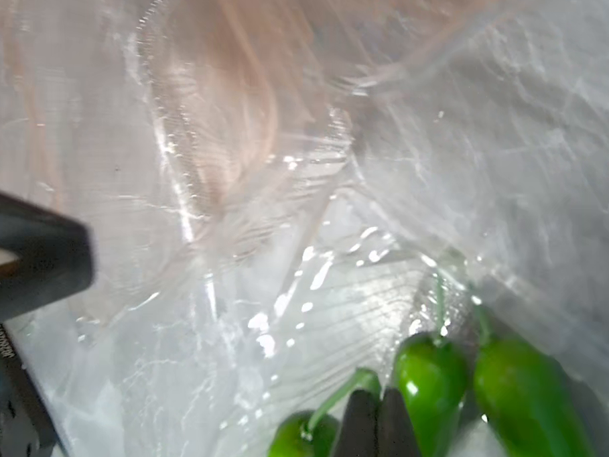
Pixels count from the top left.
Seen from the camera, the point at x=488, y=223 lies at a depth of 5.3 in.
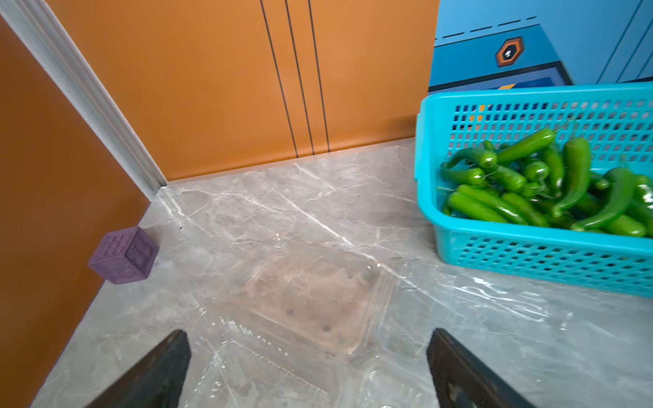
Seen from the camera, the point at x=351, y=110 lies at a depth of 19.6 in.
